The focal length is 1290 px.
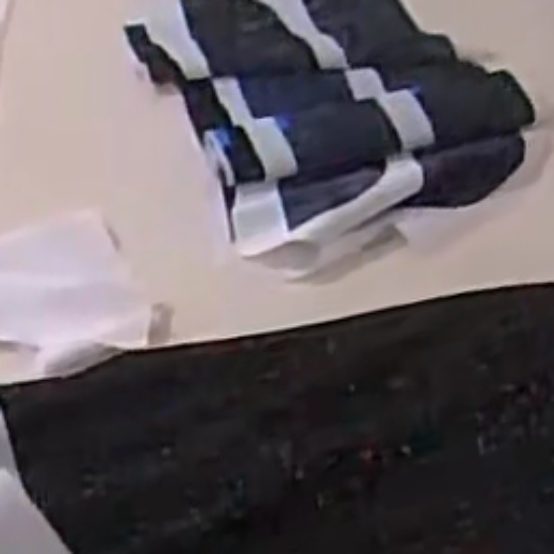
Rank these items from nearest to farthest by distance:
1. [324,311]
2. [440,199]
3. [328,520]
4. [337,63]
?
[328,520]
[324,311]
[440,199]
[337,63]

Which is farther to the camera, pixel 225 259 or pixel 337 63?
pixel 337 63

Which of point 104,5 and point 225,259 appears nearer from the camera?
point 225,259

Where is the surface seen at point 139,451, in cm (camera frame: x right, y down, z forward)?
(-4.8, 6.1, 45.1)

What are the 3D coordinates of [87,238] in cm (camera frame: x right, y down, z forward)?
(-7.8, -1.6, 53.1)

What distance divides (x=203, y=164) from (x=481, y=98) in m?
0.14

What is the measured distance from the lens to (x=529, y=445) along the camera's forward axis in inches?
18.00

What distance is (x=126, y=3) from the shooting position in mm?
663

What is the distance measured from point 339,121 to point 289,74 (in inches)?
1.52

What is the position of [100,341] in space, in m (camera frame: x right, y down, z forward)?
(-0.068, 0.025, 0.493)

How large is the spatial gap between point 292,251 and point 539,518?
0.15 meters

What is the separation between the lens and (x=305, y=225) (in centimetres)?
53.6

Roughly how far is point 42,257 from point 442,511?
193 millimetres

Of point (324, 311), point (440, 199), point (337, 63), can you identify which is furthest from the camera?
point (337, 63)

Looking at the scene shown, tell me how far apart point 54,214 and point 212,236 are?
0.07 meters

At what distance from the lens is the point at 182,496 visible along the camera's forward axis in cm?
44.1

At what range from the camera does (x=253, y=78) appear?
607mm

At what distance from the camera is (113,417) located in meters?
0.46

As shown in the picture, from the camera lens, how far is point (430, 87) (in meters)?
0.61

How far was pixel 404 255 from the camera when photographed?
1.759ft

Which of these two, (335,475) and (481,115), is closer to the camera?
(335,475)

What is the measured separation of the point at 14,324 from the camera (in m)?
0.50
